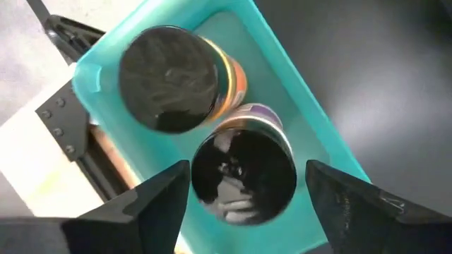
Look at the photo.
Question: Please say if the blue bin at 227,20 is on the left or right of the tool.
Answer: left

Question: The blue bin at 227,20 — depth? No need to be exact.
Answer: 191 millimetres

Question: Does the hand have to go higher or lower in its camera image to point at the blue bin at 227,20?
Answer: up

